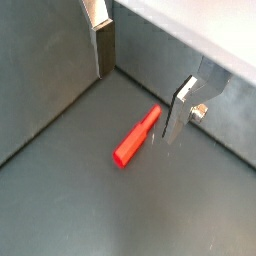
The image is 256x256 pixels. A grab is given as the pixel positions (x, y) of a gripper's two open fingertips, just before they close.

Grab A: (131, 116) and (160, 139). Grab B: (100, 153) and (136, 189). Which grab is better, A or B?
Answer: A

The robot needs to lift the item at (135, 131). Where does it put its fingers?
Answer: [[130, 127], [150, 146]]

